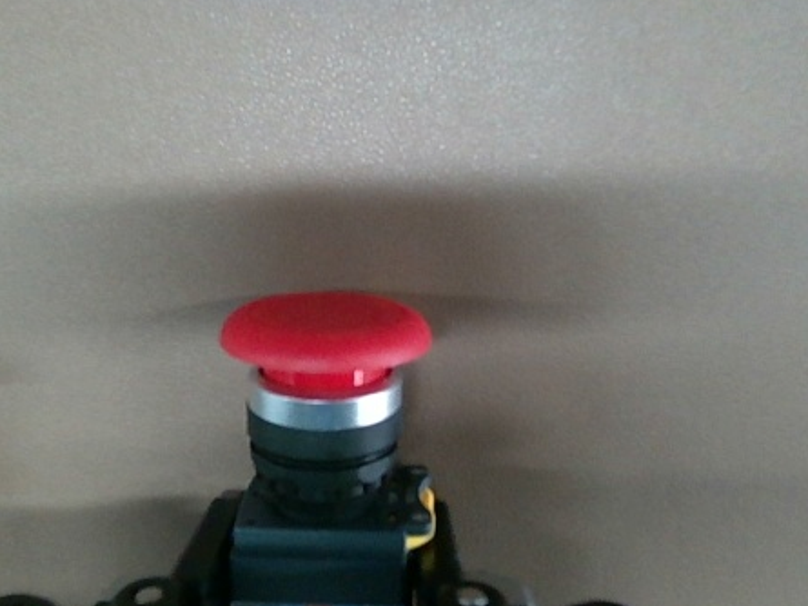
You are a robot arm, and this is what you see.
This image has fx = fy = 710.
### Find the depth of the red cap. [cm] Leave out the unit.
12.5

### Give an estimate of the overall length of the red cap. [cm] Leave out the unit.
3.9

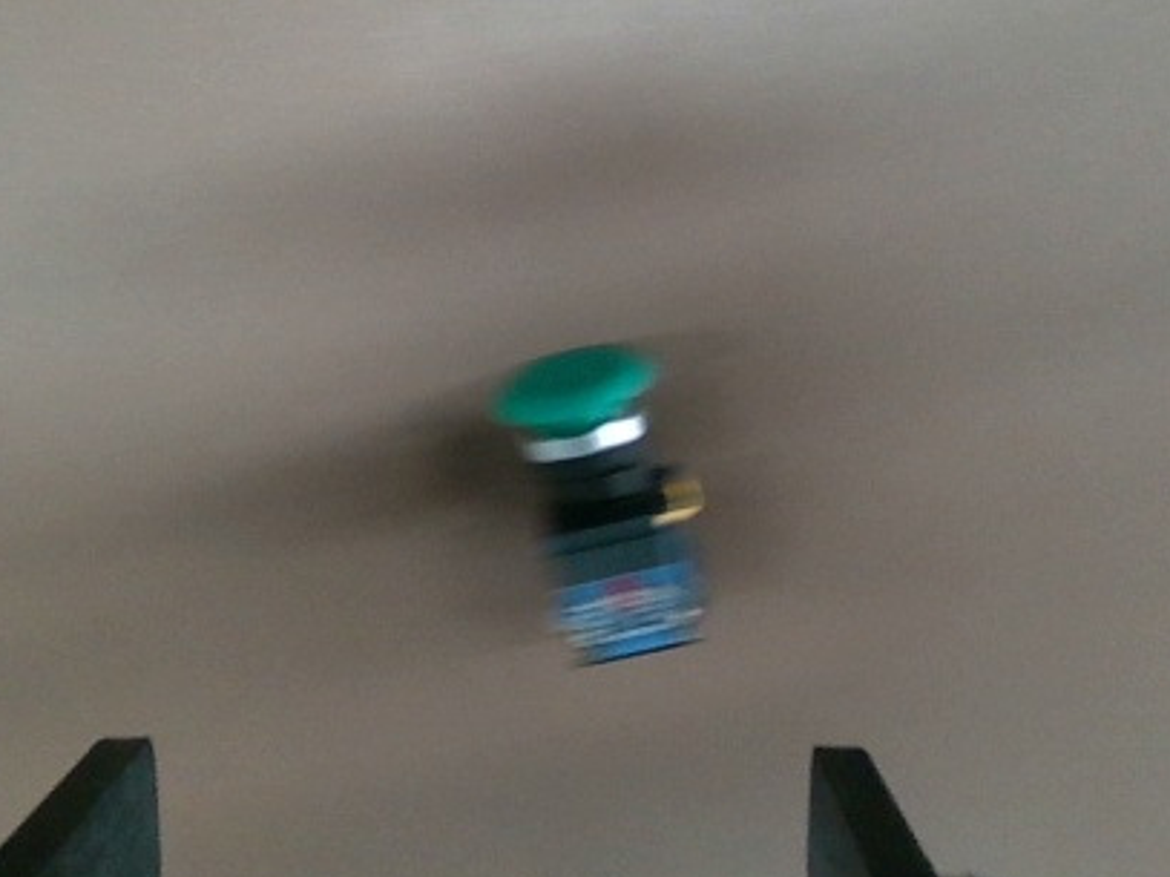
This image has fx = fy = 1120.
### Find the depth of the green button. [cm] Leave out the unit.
27.8

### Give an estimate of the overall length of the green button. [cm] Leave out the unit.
4.3

